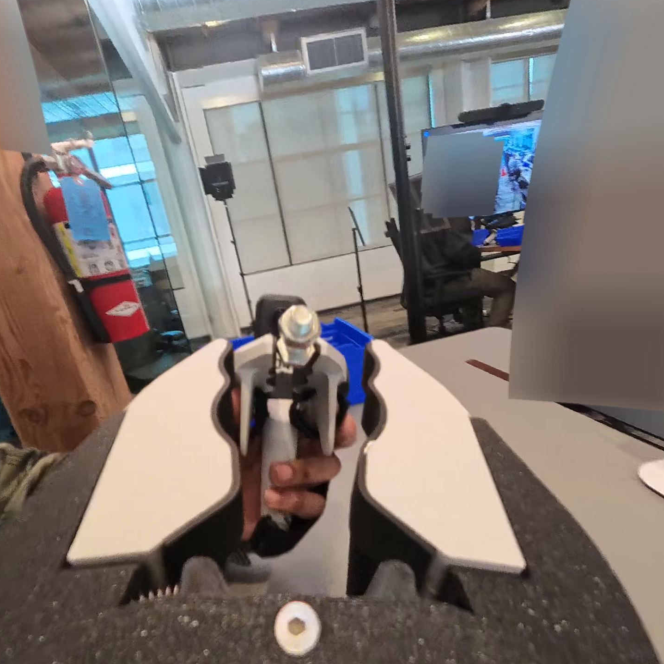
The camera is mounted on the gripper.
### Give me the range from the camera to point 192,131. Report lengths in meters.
4.57 m

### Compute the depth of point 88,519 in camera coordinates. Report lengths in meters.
0.06 m

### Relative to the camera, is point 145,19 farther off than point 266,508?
yes

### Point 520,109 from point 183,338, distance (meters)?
4.07 m

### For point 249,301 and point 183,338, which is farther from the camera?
point 249,301

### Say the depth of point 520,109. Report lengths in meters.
4.25 m

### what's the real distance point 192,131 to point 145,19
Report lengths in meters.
1.71 m

